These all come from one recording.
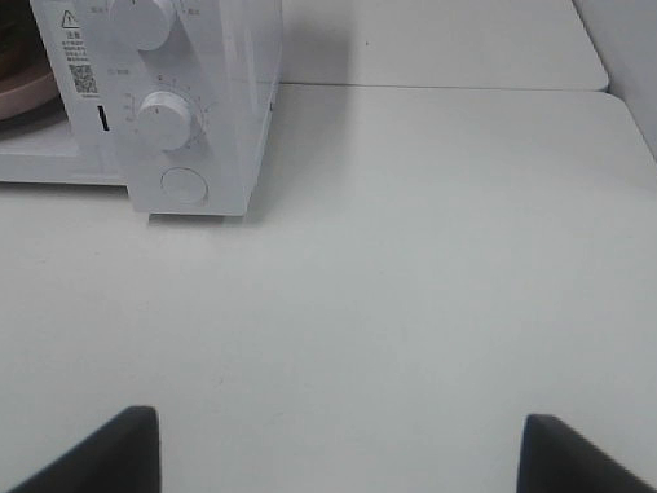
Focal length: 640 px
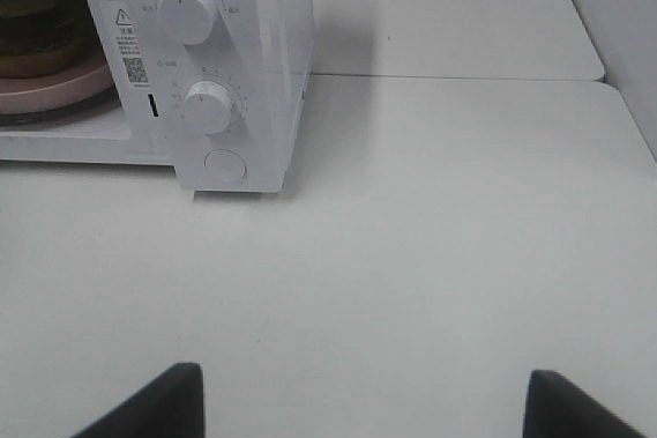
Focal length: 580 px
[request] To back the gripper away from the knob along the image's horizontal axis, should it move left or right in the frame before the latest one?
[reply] right
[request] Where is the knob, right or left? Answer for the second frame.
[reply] left
